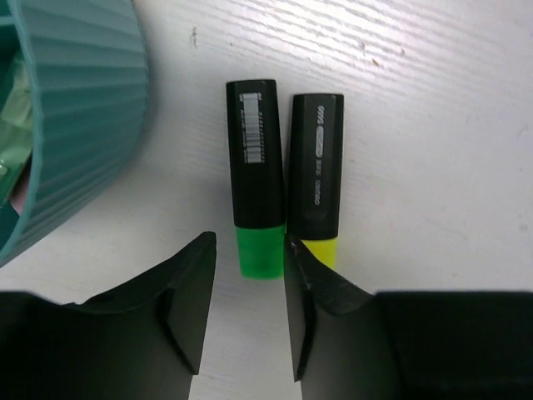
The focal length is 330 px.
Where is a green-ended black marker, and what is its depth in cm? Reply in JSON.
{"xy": [256, 162], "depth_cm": 15.9}
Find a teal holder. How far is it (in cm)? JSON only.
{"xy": [82, 46], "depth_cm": 9.0}
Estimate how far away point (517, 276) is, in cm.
18.9
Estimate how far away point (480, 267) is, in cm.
18.8
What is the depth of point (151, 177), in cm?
18.0
